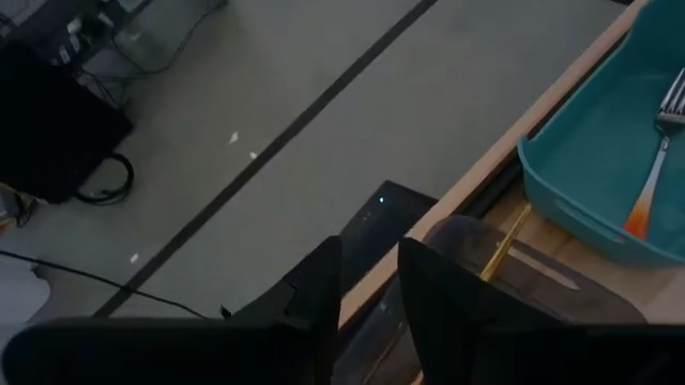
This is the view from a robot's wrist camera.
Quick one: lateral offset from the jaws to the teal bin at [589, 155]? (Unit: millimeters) 209 millimeters right
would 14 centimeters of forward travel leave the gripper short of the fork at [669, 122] yes
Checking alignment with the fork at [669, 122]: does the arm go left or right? right
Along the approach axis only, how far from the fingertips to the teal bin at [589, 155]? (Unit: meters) 0.206 meters
